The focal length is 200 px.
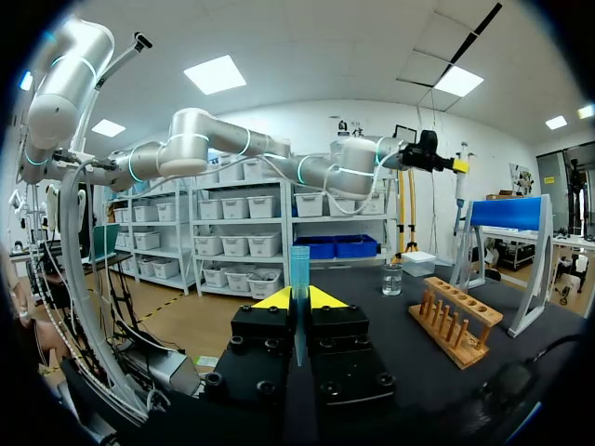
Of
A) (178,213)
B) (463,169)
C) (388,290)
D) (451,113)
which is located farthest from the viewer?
(451,113)

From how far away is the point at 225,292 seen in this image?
2069 millimetres

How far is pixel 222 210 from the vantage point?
2.187 metres

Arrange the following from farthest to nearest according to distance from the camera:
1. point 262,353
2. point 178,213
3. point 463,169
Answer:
point 178,213, point 463,169, point 262,353

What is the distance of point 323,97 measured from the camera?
2395 millimetres

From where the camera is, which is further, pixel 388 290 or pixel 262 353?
pixel 388 290

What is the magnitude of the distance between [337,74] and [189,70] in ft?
5.644

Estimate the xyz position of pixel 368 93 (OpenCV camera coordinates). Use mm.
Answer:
(931, -1713, 2211)

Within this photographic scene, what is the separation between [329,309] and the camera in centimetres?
9.2

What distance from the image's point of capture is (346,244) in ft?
6.091

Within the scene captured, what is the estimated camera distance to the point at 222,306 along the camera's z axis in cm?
189.0

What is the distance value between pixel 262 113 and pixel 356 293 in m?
2.748

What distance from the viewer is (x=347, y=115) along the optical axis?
7.998 ft

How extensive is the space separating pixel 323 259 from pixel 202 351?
4.652 ft

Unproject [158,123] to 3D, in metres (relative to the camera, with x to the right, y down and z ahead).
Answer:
(-2.466, -1.621, 2.424)

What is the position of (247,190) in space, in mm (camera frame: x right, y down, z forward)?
(-702, -341, 2488)

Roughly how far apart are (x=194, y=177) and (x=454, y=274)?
2537mm

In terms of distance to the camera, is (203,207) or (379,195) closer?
(379,195)

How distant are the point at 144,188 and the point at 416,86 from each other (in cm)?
441.3

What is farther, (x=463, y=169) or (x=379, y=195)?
(x=379, y=195)

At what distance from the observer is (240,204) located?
6.830 feet

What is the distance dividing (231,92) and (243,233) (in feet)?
6.420

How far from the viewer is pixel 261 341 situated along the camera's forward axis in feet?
0.251
